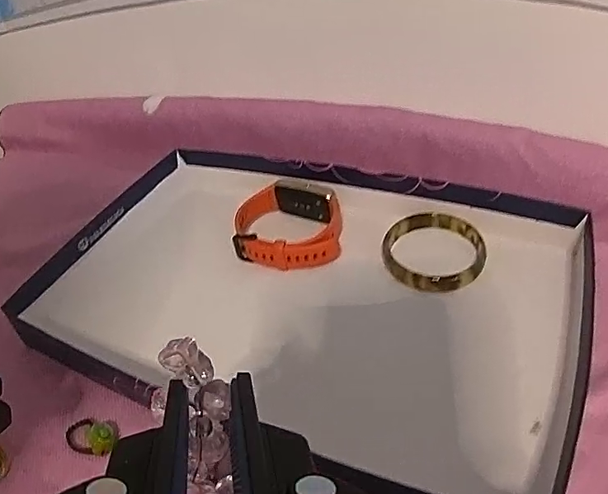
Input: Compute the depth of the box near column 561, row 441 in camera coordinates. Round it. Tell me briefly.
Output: The camera is 18 cm from the box near column 561, row 441.
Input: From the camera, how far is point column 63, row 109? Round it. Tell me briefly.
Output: About 51 cm from the camera.
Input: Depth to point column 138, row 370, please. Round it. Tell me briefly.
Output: It's roughly 25 cm from the lens.
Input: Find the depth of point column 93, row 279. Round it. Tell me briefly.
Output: Somewhere near 30 cm.
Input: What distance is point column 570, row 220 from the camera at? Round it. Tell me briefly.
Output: About 27 cm from the camera.
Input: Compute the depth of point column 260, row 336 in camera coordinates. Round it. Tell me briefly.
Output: Approximately 27 cm.
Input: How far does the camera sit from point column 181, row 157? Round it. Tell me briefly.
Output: Roughly 38 cm from the viewpoint.
